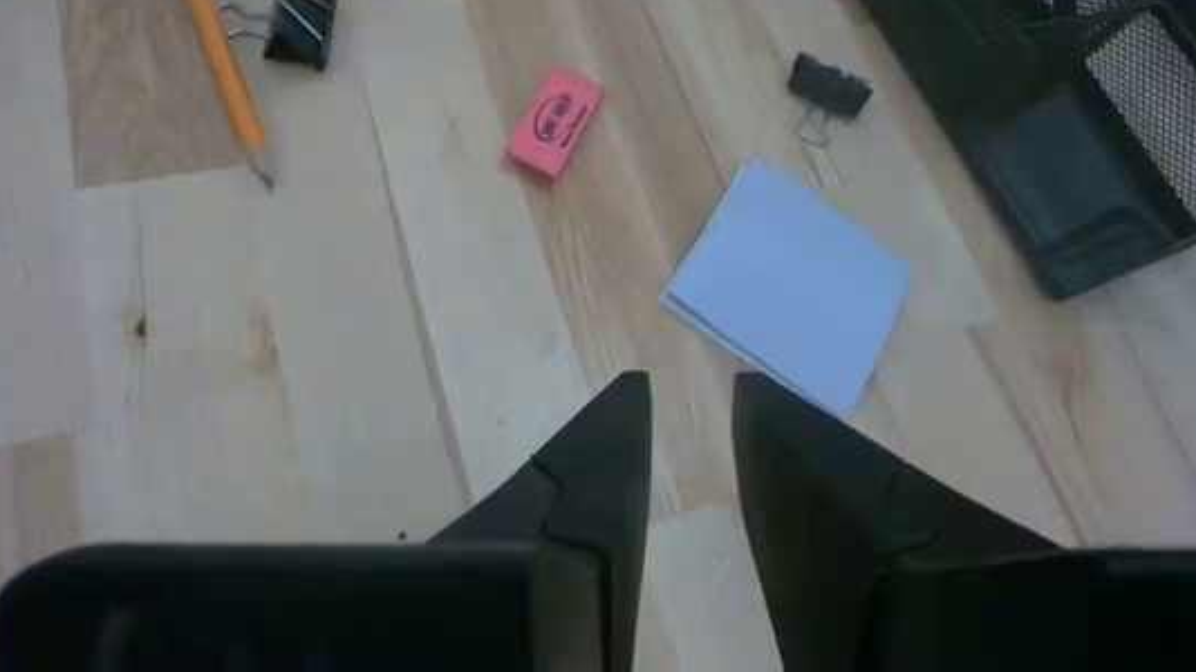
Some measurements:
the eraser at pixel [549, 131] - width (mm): 21
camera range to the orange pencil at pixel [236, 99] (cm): 23.8
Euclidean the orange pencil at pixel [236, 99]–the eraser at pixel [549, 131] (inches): 4.1
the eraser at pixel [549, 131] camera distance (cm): 26.3
